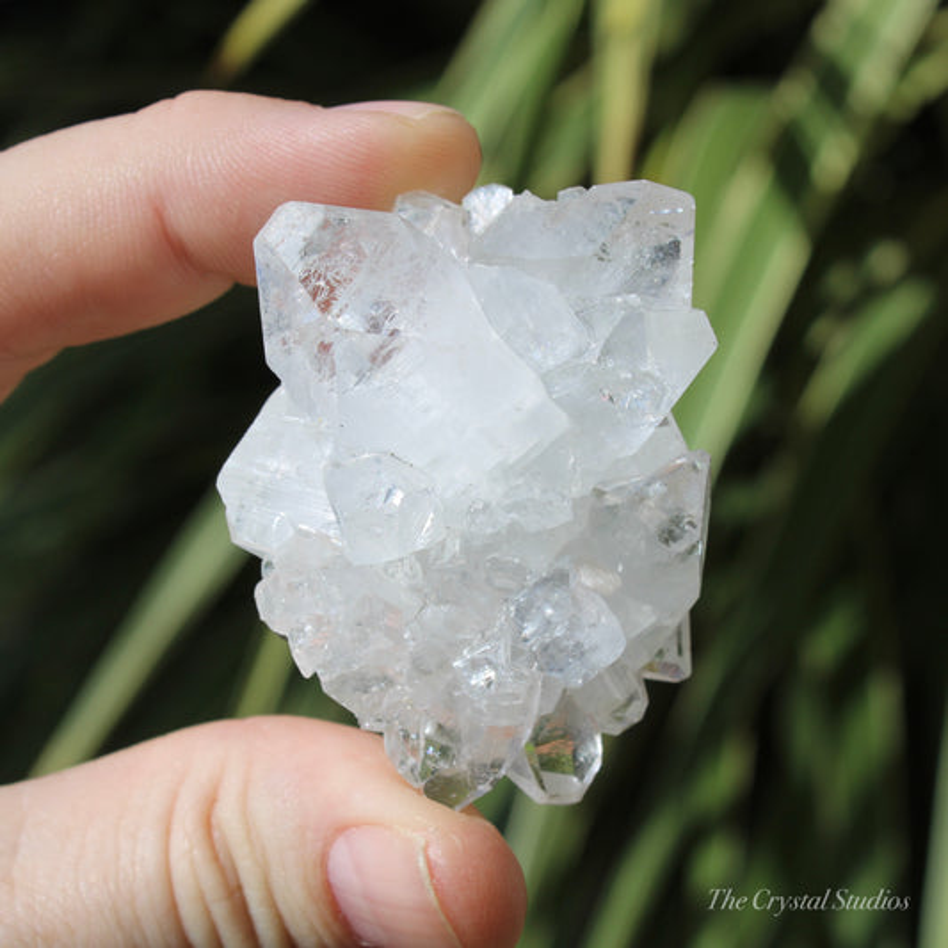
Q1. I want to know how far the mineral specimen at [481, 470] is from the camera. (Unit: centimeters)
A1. Around 14.4 cm

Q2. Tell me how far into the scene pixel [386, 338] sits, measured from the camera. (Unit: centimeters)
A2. Around 14.3 cm

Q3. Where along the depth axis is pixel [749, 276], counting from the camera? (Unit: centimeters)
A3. Around 19.6 cm

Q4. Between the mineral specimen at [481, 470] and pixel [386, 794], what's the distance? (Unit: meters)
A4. Around 0.035 m

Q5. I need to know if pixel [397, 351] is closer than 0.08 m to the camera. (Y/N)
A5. N

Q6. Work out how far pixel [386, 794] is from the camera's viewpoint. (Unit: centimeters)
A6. Around 15.4 cm

